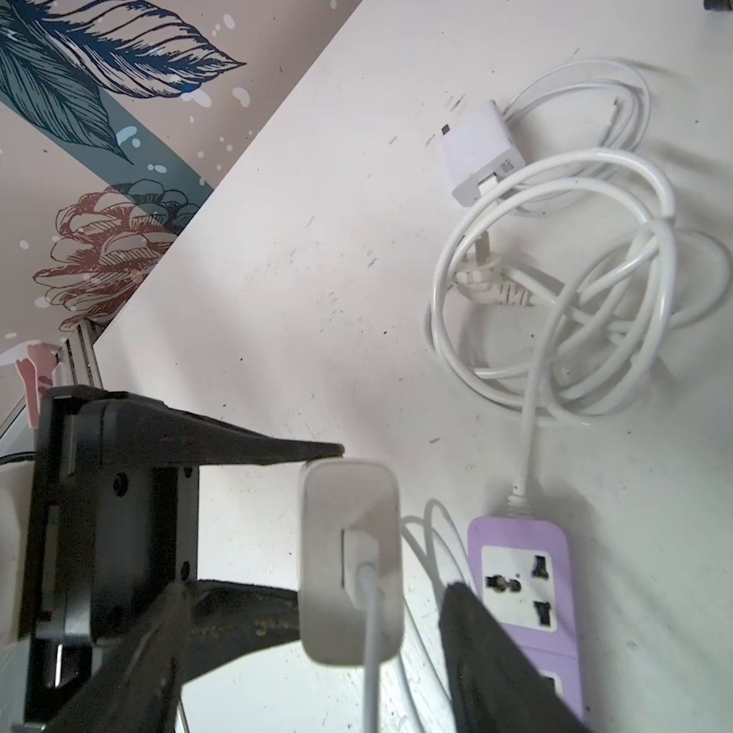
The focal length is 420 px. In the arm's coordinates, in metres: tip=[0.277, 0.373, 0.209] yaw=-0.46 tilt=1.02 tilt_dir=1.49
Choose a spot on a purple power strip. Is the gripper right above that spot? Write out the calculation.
Purple power strip: at (526, 542)
Going straight down, the gripper lands at: (329, 600)
Gap right in the image ~ 0.030 m
Gap up in the image ~ 0.018 m
Image right, in the arm's axes = (cos(yaw), sin(yaw)) = (cos(-0.46), sin(-0.46)) = (0.896, -0.444)
Image up, in the arm's axes = (-sin(yaw), cos(yaw)) = (0.444, 0.896)
Move = gap right * image right + gap up * image up = 0.030 * (0.896, -0.444) + 0.018 * (0.444, 0.896) = (0.035, 0.003) m
Target = tip + move = (0.277, 0.373) + (0.035, 0.003) = (0.312, 0.376) m
Length of the move = sqrt(0.035**2 + 0.003**2) = 0.035 m
Lined up (within 0.02 m)? 0.035 >= 0.02, so no
